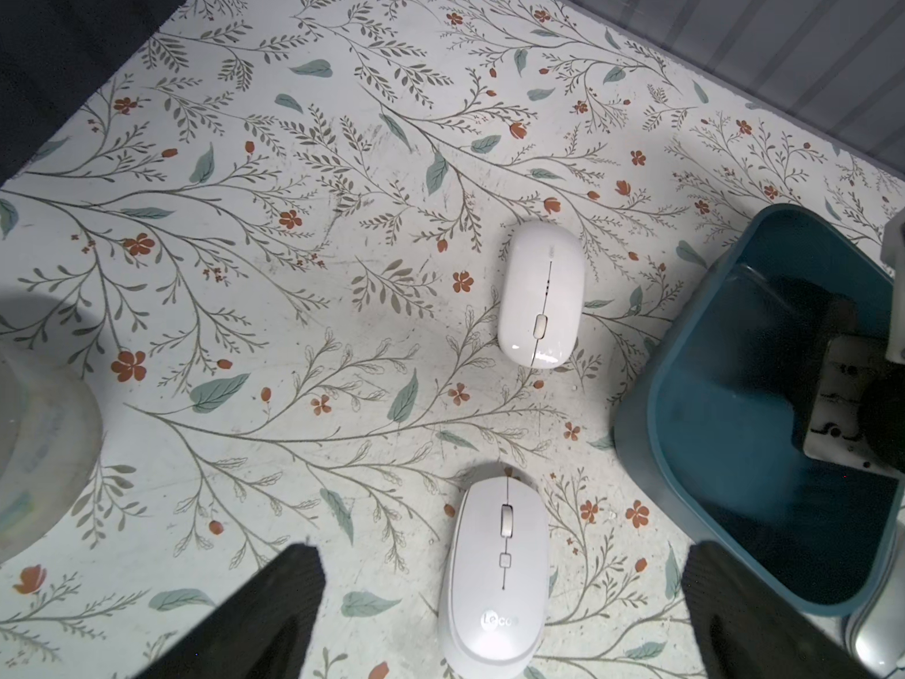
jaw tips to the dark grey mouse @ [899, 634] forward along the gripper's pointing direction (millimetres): 87
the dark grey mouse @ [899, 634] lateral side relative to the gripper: right
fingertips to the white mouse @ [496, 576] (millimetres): 142
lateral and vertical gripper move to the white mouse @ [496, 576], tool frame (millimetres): 1 to the left, 120 down
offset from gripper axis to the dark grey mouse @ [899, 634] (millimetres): 271 to the right, 195 down
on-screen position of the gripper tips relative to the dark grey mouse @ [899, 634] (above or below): above
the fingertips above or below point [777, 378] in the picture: below
